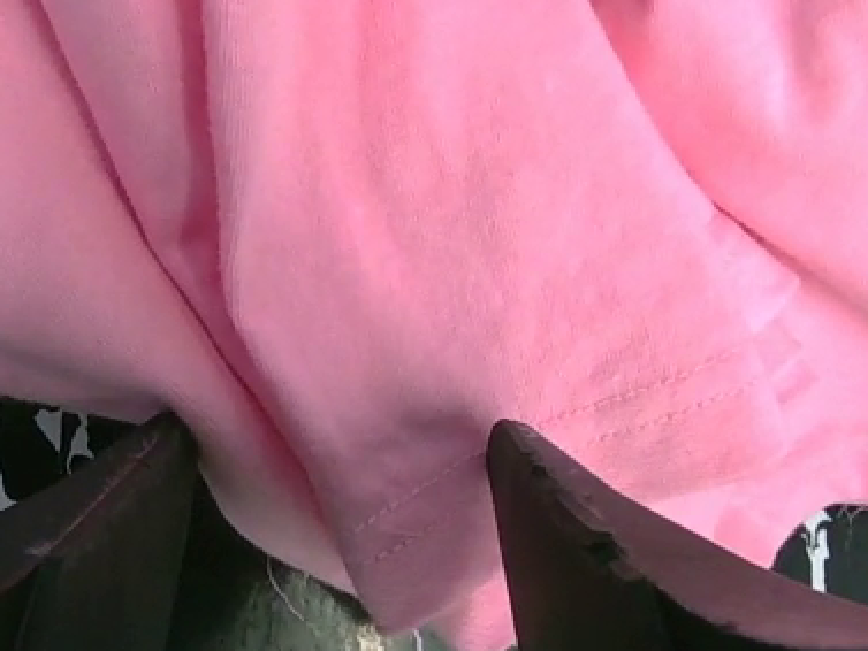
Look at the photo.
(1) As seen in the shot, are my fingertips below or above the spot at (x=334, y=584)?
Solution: above
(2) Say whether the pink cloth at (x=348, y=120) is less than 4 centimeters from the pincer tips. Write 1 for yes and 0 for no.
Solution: 0
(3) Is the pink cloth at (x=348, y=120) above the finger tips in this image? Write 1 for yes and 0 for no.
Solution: 1
